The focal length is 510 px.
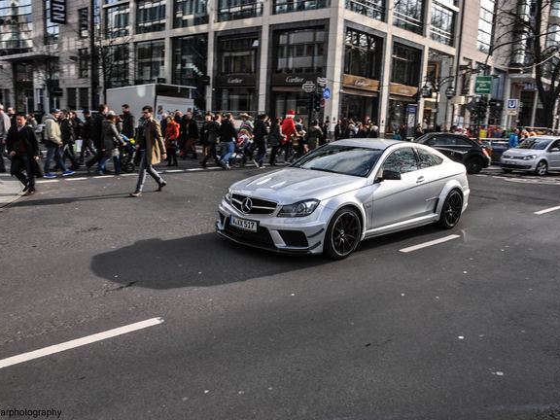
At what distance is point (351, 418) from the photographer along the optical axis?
3.06 meters

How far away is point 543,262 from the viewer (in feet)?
22.5

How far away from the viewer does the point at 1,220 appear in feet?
27.6

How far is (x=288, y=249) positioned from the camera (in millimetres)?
6198

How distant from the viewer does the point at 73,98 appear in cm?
5184

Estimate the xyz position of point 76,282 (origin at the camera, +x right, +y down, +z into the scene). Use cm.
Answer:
(-214, 76, 544)

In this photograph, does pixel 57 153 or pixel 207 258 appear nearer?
pixel 207 258

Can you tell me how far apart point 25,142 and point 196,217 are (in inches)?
159

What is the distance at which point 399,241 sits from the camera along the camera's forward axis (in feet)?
25.1

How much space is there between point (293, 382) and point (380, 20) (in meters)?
34.8

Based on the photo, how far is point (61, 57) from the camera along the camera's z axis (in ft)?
173

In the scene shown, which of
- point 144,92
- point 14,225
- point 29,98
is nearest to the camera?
point 14,225

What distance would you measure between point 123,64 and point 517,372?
46.5 m

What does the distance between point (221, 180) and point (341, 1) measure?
831 inches

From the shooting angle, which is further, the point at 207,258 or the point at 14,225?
the point at 14,225

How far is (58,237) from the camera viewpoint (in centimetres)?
734

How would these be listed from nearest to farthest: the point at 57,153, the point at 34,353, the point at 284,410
the point at 284,410, the point at 34,353, the point at 57,153

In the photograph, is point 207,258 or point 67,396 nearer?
point 67,396

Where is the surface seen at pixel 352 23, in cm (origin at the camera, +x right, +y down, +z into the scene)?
(458, -1177, 3232)

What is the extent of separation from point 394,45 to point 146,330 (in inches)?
1407

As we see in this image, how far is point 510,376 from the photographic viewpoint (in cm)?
364

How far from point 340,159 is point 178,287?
3.30m

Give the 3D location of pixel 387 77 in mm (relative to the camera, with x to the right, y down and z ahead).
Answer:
(7533, -9306, 35801)
